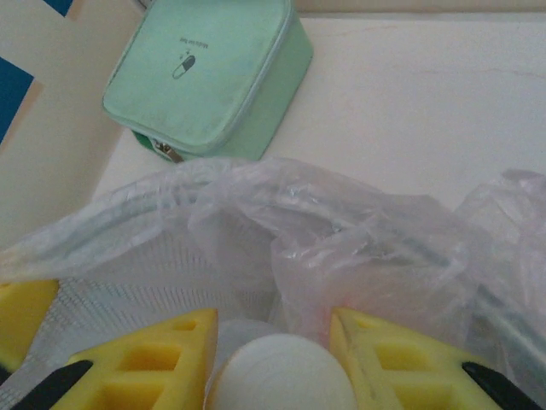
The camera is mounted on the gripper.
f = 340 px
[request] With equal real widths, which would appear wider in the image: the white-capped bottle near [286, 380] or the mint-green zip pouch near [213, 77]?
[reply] the white-capped bottle
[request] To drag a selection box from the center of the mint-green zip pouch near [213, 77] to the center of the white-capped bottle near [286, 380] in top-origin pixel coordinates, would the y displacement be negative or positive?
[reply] positive
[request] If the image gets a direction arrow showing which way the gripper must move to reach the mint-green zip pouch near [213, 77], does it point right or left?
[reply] left
